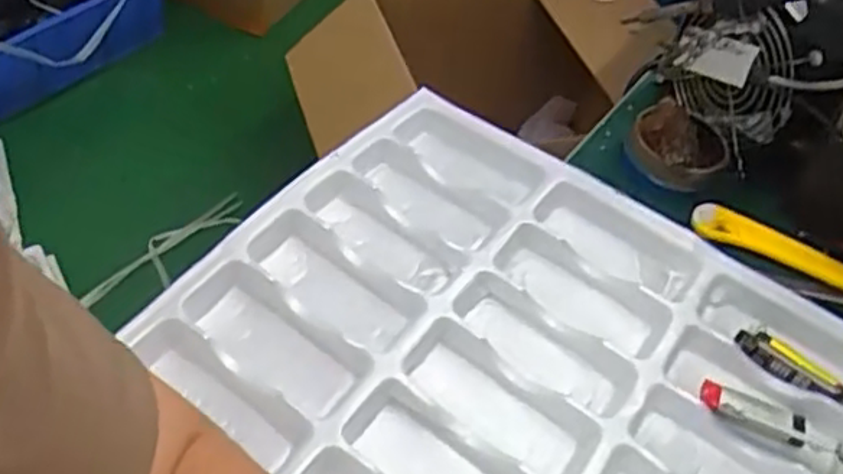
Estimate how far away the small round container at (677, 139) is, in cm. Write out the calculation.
Opposite edges: (638, 114), (718, 174)
Physical size ≈ 6.9 cm
Apparent size = √((718 − 638)² + (174 − 114)²) = 100 px
Focal length ≈ 820 px
Distance from the camera = focal length × physical size / apparent size = 820 × 6.9 / 100 = 56.6 cm
